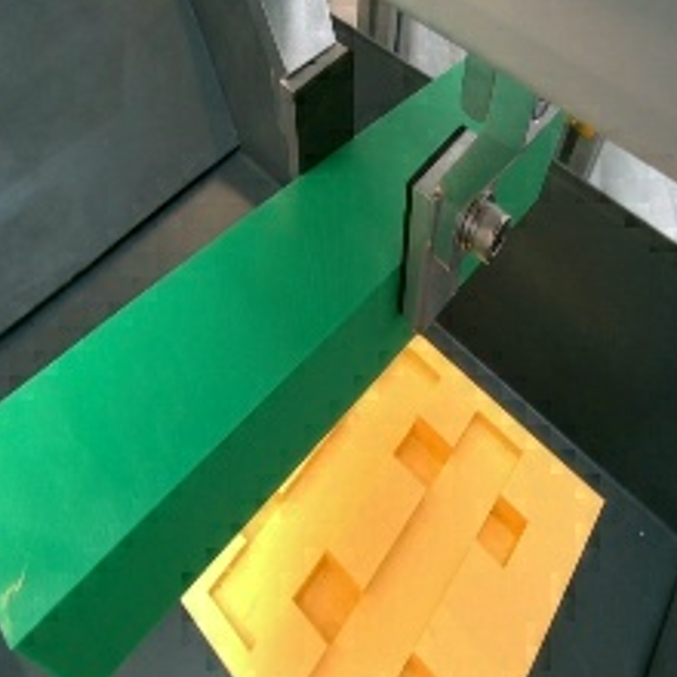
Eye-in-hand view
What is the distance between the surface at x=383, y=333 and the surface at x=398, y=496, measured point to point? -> It's about 21.8 cm.
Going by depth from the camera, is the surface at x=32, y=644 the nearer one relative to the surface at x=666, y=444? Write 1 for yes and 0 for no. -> 1
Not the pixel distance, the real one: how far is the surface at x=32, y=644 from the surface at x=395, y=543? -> Roughly 27.1 cm in a straight line.
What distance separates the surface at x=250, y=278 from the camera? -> The surface at x=250, y=278 sits about 12.0 cm away.
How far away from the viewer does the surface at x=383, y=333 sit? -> About 13.3 cm from the camera.
